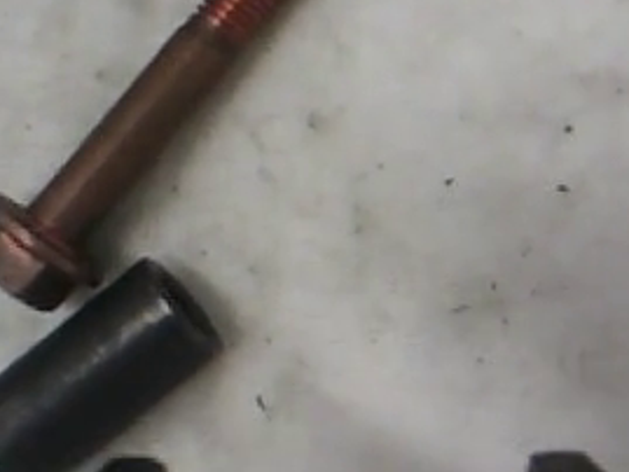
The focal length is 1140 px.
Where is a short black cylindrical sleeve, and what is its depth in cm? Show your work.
Location: (92, 377)
Opposite edges: (52, 334), (127, 427)
Size in pixels = √((127 − 52)² + (427 − 334)²) = 119 px
Real size ≈ 1.7 cm
Distance from the camera = focal length × real size ÷ size in pixels = 1140 × 1.7 ÷ 119 = 16.3 cm
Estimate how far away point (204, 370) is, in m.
0.174
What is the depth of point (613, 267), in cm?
17.1
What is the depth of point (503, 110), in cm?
17.3
